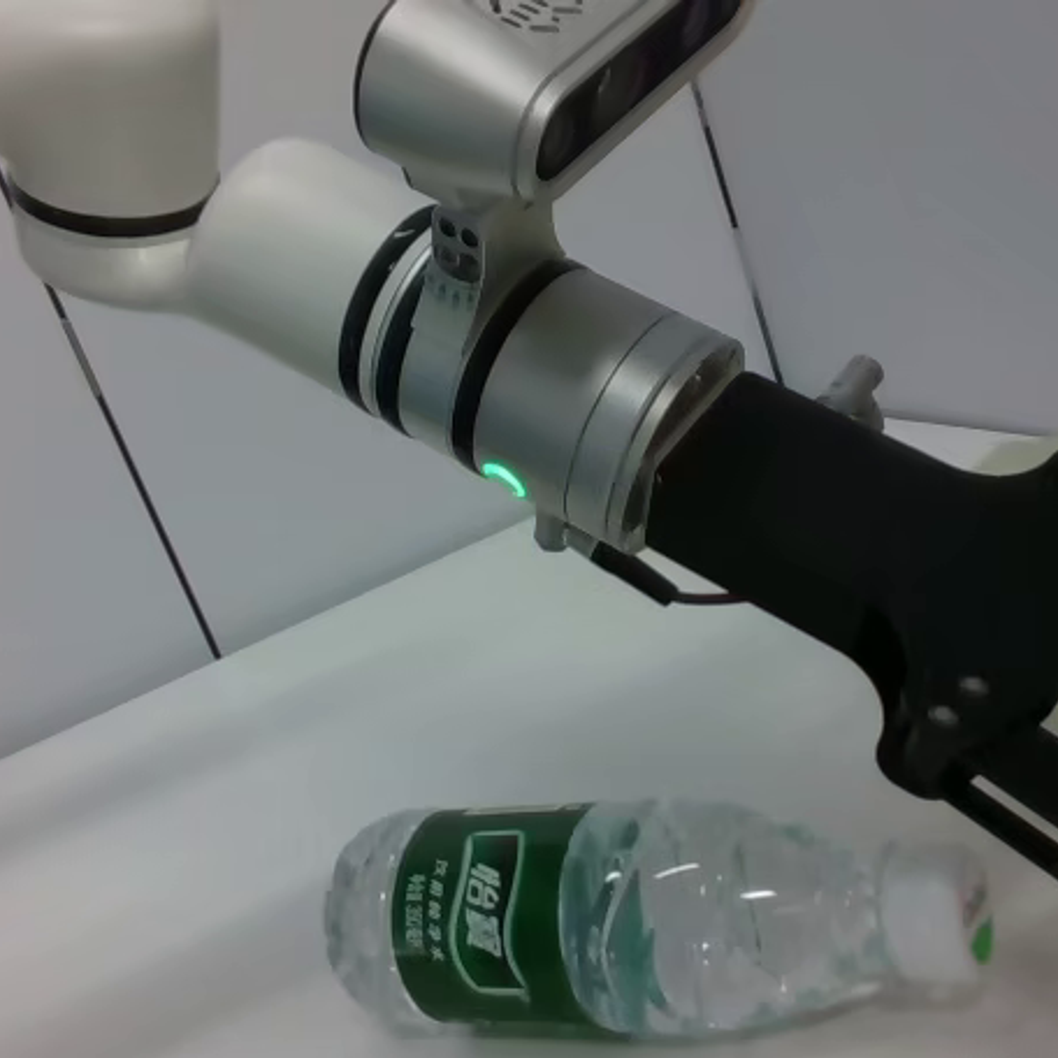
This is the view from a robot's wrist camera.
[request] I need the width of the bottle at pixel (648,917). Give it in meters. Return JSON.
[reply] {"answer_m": 0.058}
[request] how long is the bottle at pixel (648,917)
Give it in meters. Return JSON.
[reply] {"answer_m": 0.179}
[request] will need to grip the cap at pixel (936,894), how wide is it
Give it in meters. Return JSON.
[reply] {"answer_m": 0.025}
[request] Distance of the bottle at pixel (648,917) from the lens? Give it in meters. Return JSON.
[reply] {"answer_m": 0.350}
